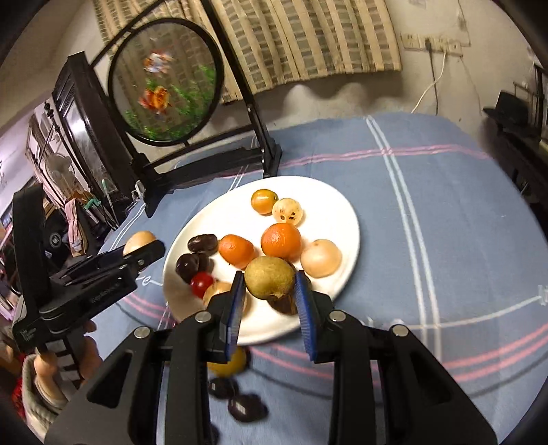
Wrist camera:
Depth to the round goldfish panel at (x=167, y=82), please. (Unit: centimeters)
31.4 cm
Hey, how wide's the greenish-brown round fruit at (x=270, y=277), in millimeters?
27 mm
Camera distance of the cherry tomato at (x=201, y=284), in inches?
8.8 in
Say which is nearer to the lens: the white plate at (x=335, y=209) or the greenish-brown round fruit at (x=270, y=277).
the greenish-brown round fruit
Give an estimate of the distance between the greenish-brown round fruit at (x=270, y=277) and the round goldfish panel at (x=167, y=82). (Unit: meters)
0.428 m
